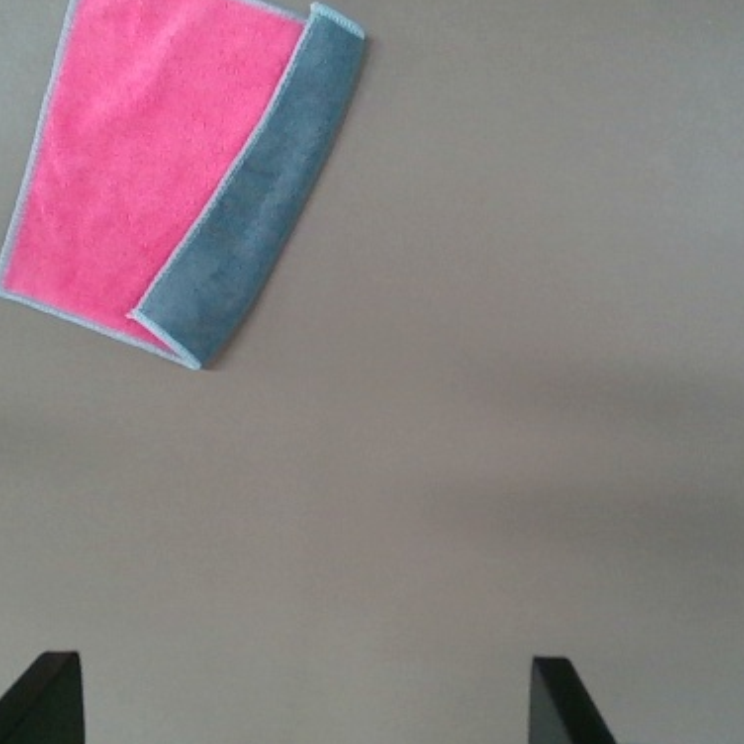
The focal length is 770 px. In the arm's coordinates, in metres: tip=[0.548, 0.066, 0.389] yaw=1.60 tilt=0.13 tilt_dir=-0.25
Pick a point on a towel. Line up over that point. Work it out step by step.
Towel: at (194, 103)
Where the gripper would land: (364, 347)
Error right in the picture ≈ -0.109 m
Error up in the picture ≈ 0.163 m
Picture right, in the arm's axes = (cos(yaw), sin(yaw)) = (cos(1.60), sin(1.60)) = (-0.029, 1.000)
Picture up, in the arm's axes = (-sin(yaw), cos(yaw)) = (-1.000, -0.029)
Move = error right × picture right + error up × picture up = -0.109 × (-0.029, 1.000) + 0.163 × (-1.000, -0.029) = (-0.160, -0.114) m
Target = tip + move = (0.548, 0.066) + (-0.160, -0.114) = (0.388, -0.048) m
Length of the move = √((-0.160)² + (-0.114)²) = 0.196 m
Already lined up (within 0.02 m)? 0.196 ≥ 0.02, so no
